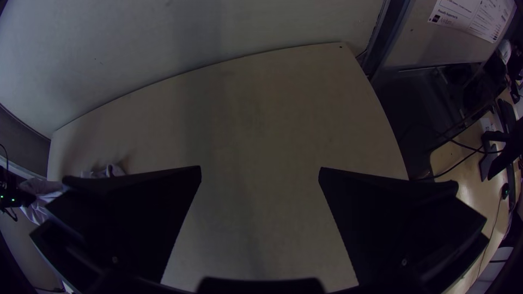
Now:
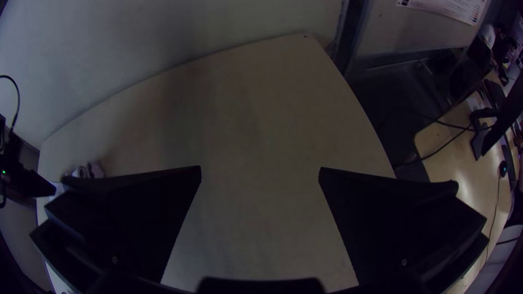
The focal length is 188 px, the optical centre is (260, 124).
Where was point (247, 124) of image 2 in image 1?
[284, 140]
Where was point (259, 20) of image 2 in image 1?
[296, 26]
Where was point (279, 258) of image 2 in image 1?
[306, 268]
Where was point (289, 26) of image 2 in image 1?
[325, 34]
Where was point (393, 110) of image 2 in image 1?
[412, 123]
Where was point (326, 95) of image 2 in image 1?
[360, 114]
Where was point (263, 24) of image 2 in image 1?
[300, 31]
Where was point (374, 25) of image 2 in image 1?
[404, 39]
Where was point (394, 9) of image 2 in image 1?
[425, 25]
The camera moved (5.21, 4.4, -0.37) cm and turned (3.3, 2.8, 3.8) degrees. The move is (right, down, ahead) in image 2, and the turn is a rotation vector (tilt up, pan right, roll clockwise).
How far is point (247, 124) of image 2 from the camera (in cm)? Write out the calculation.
In image 1: (284, 140)
Lens distortion: small
Without the rotation = (284, 140) rotated by (-3.3, -2.8, -3.8) degrees = (276, 150)
Shift in x = 276 - 247 = 29 px
Pixels from centre = 276 - 260 = 16 px
Depth = (focal length * move right - pixels from centre * move ahead) / shift = (188 * 5.21 - 16 * (-0.37)) / 29 = (979.48 - (-5.92)) / 29 = 985.4 / 29 = 34.0 cm
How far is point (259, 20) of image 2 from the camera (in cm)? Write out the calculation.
In image 1: (296, 26)
Lens distortion: too large to triangulate
Estimated depth ≈ 40.0 cm
